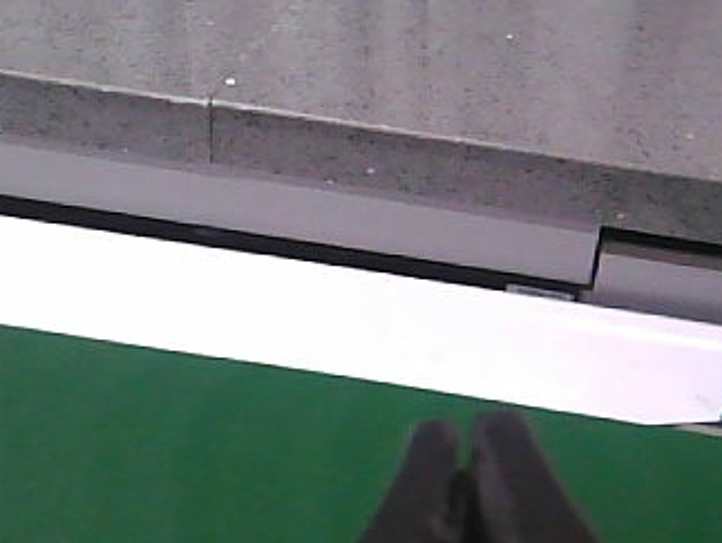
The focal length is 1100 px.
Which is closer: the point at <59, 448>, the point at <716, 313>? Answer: The point at <59, 448>.
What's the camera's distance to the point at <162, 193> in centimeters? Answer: Around 64.4 cm.
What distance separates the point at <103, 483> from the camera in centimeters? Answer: Around 40.1 cm.
